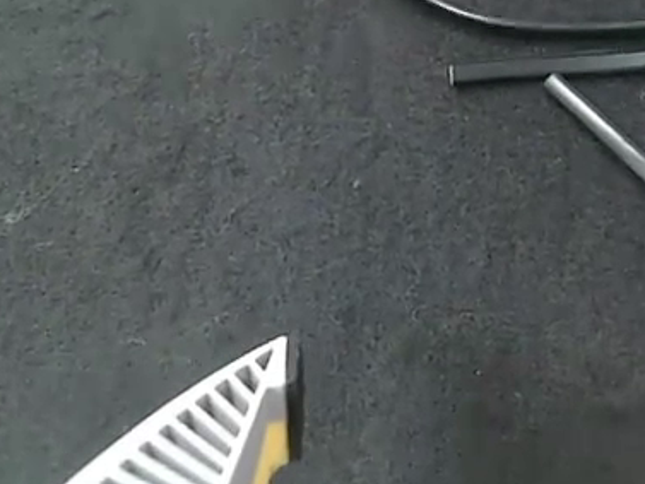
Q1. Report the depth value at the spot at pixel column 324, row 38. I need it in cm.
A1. I'd estimate 21.6 cm.

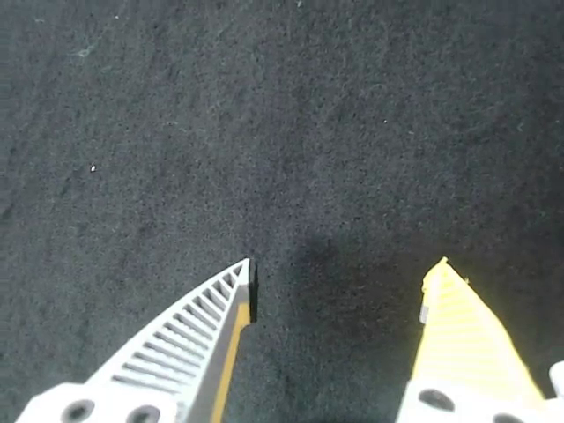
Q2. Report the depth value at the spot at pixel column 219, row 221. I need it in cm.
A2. I'd estimate 15.2 cm.

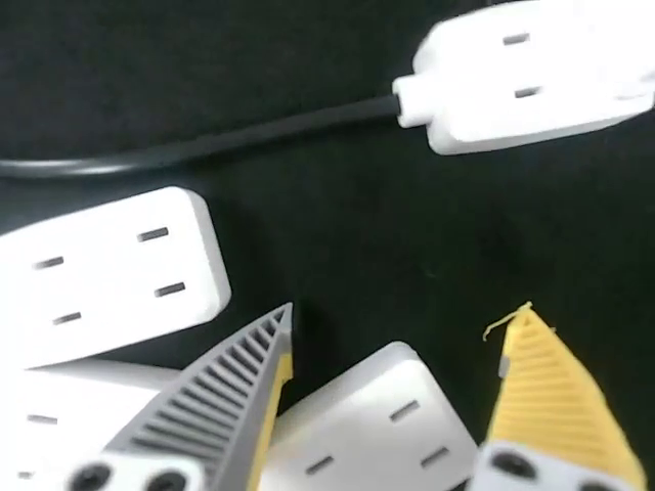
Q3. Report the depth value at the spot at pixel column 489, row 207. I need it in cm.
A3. I'd estimate 12.3 cm.

